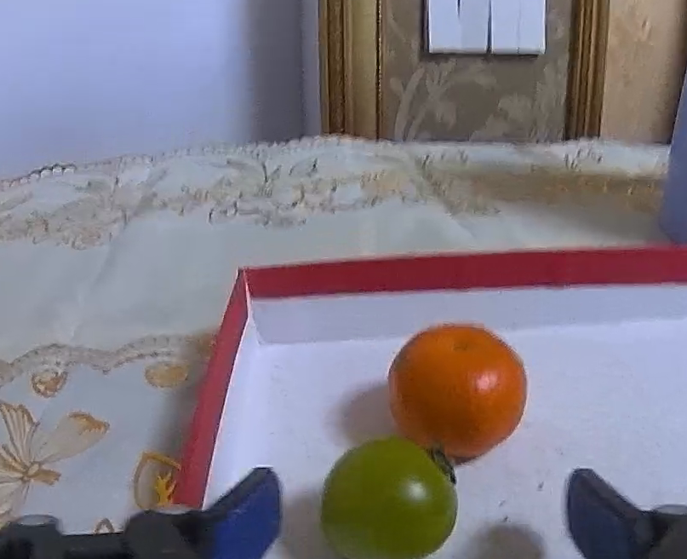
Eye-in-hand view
### Of point (74, 279) and point (327, 42), which one is farther from the camera?
Point (327, 42).

### I'm trying to tell which is farther from the camera, point (377, 482) or point (573, 378).
Point (573, 378).

### How far away does point (358, 98) sit from the point where this was shot in centimeters?
77 cm.

### How far does point (506, 538) lie from the point of view of this shot in centimeters?
17 cm.

### Point (327, 42) is how far from point (377, 482) in centimeters?
67 cm.

### Need depth of point (593, 238) from the camera. Use centimeters.
36 cm.

